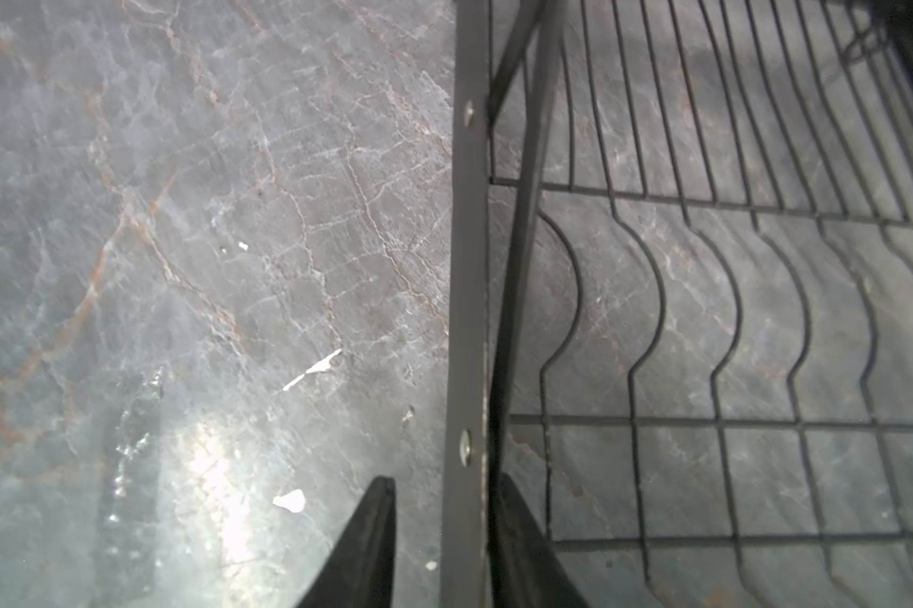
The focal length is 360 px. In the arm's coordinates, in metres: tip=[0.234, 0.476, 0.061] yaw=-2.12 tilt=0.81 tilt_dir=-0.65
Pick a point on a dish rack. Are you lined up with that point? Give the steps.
Dish rack: at (703, 384)
Spot straight below the gripper: (421, 469)
Gap right in the picture: about 0.129 m
Gap up in the picture: about 0.031 m
Picture right, in the arm's axes = (cos(yaw), sin(yaw)) = (cos(-2.12), sin(-2.12)) = (-0.522, -0.853)
Picture up, in the arm's axes = (-sin(yaw), cos(yaw)) = (0.853, -0.522)
Move = gap right * picture right + gap up * picture up = 0.129 * (-0.522, -0.853) + 0.031 * (0.853, -0.522) = (-0.041, -0.126) m
New position = tip + move = (0.234, 0.476) + (-0.041, -0.126) = (0.193, 0.350) m
Length of the move = sqrt((-0.041)^2 + (-0.126)^2) = 0.133 m
Lined up (within 0.02 m)? 0.133 >= 0.02, so no
